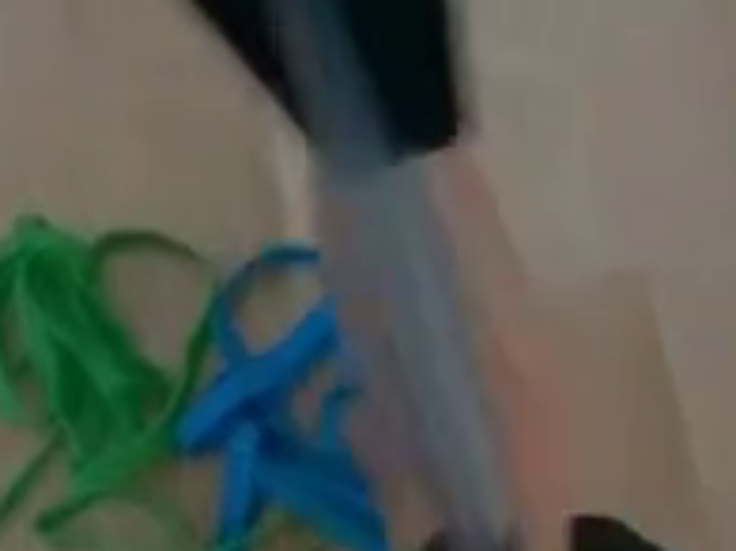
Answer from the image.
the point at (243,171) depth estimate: 32 cm
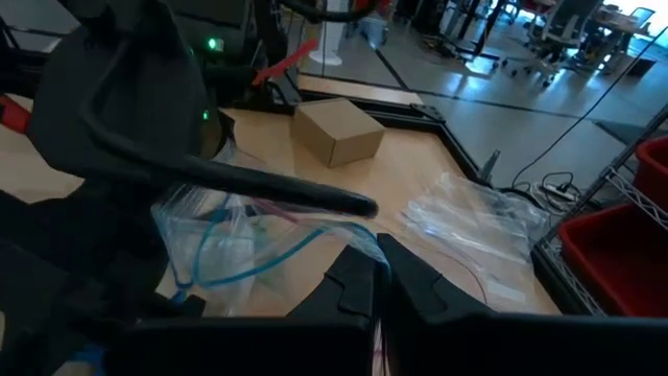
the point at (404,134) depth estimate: 65 cm
